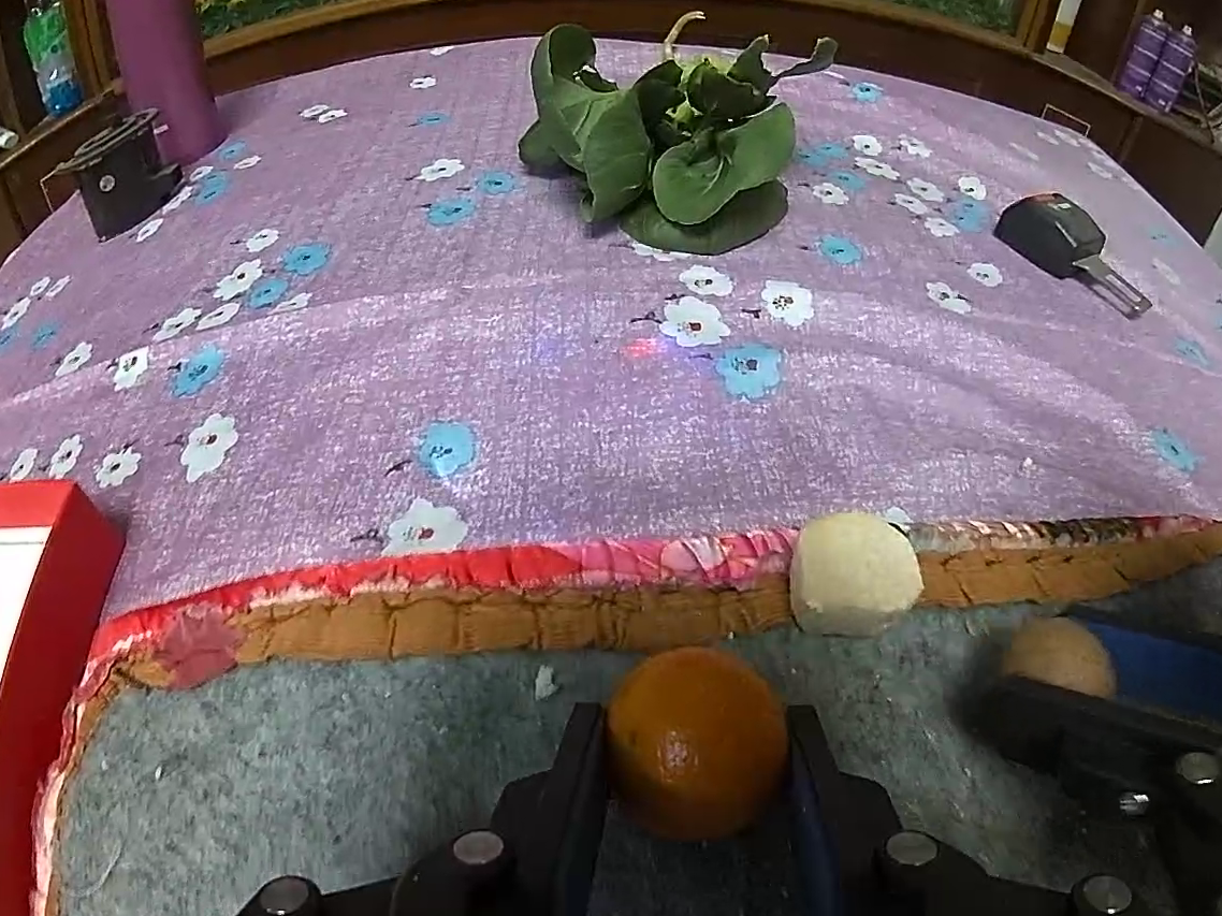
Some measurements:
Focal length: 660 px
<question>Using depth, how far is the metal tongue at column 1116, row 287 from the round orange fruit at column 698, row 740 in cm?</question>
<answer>about 31.4 cm</answer>
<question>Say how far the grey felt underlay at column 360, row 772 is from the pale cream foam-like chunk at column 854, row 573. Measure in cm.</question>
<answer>about 10.8 cm</answer>
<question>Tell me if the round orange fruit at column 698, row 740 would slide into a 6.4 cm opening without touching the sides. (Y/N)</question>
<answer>Y</answer>
